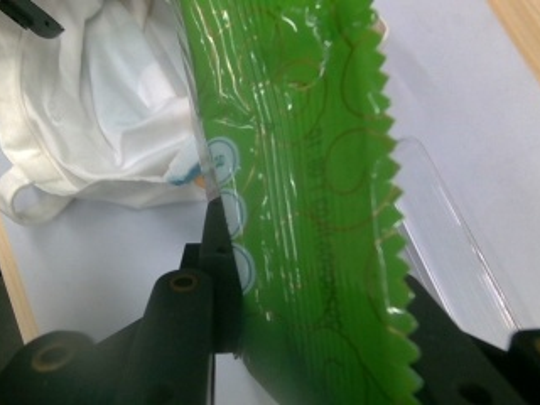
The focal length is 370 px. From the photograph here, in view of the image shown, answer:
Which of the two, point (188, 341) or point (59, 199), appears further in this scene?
point (59, 199)

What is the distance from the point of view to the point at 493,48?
0.358 meters

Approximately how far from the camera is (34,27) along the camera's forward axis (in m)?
0.242

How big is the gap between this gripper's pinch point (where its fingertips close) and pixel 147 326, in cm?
5.5

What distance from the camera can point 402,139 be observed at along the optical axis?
340 millimetres

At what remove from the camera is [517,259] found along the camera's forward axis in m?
0.327

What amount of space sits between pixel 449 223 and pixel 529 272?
0.073 metres

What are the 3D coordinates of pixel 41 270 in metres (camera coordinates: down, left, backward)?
(0.060, 0.201, -0.303)

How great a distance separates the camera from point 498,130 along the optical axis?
0.346 metres

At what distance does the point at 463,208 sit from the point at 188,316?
1.055 ft

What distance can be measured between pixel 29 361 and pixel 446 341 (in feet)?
0.235

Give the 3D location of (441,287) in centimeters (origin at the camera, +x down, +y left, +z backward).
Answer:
(7.1, -14.2, -32.0)

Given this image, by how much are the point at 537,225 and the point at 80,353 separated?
375 millimetres

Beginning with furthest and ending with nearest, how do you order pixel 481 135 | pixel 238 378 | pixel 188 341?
pixel 481 135 → pixel 238 378 → pixel 188 341

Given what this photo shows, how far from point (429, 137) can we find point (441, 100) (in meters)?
0.038

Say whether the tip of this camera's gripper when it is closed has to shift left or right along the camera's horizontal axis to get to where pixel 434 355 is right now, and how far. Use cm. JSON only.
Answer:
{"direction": "right", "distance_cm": 2.9}

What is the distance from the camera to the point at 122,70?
320 millimetres

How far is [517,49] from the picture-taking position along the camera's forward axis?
36.1cm

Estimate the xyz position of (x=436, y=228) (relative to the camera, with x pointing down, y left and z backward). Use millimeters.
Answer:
(22, -141, -328)

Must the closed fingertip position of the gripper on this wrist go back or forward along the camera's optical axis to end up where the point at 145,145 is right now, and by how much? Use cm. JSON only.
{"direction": "forward", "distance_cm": 18.7}

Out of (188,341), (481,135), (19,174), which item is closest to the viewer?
(188,341)

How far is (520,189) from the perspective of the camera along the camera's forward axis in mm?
338

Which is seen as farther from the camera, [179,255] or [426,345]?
[179,255]

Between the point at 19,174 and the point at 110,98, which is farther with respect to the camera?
the point at 110,98

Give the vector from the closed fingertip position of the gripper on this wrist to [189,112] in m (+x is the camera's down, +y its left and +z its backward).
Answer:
(-0.082, 0.065, -0.187)

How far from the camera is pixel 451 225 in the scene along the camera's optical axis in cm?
32.9

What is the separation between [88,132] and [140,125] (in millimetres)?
60
